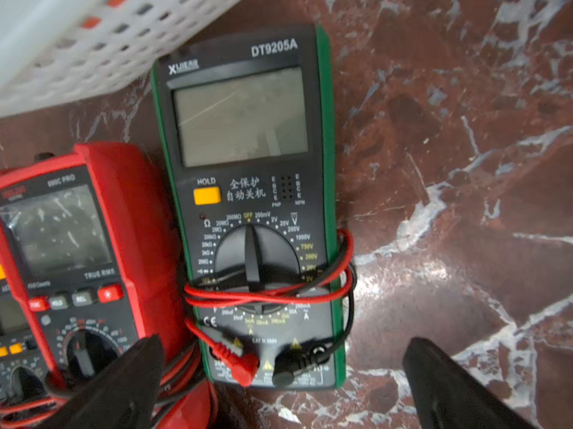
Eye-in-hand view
### Is the red meter @ (82,249) left or right of the gripper, and by how much? I need it in cm. Use signs: + is right.
-10.0

### Please tell me the depth of the red meter @ (82,249) as seen from the camera. I need it in cm.
12.9

### To point directly at the red meter @ (82,249), which way does the arm need to shift in the wrist camera view, upward or downward?
up

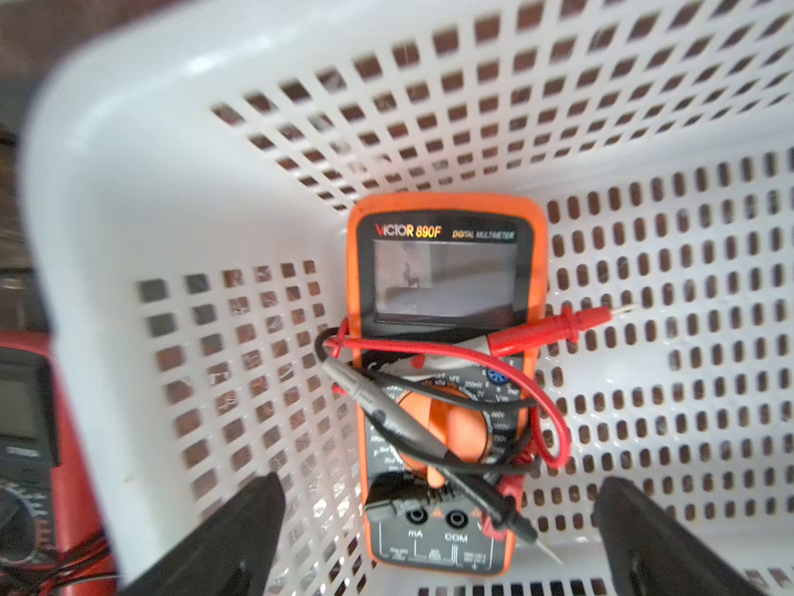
### Is the basket @ (100,259) left or right of the gripper, and by how much? I need it in cm. Use signs: + is right.
-9.1

### Please tell me the depth of the basket @ (100,259) as seen from the camera. I need it in cm.
9.0

### To point directly at the basket @ (100,259), which way does the arm need to shift in the wrist camera view, upward or downward?
up

